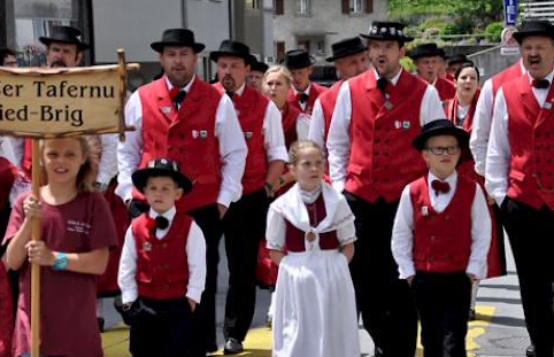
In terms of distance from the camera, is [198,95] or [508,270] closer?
[198,95]

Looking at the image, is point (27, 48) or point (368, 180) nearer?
point (368, 180)

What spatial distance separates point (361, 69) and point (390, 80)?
14.0ft

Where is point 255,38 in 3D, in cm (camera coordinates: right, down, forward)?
(-61, -404, 6445)

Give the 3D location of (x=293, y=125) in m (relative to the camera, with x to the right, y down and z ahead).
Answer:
(0.13, -0.42, 17.61)

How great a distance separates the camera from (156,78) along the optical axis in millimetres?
15457

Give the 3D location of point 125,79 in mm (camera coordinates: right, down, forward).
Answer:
(-671, -439, 9931)

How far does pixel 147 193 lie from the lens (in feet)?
37.6

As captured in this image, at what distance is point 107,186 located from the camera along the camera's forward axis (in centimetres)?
1598

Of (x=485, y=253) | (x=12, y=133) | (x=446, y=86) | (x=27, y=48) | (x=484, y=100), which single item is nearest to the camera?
(x=12, y=133)

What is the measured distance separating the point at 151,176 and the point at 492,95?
3089 millimetres

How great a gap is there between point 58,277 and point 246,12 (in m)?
53.2

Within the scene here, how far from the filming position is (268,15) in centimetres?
6725

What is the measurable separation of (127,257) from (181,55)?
2431 mm

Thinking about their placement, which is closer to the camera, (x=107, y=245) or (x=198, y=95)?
(x=107, y=245)

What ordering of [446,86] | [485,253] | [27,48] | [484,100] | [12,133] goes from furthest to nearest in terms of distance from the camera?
[27,48]
[446,86]
[484,100]
[485,253]
[12,133]

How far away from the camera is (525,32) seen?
13.4 meters

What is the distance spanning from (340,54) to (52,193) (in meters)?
7.90

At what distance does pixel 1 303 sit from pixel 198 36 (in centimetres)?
4427

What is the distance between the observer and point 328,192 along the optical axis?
11.9 meters

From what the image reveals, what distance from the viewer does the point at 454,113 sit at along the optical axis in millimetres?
17500

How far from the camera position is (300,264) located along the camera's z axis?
38.5 feet

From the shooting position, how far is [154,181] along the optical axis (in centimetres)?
1143
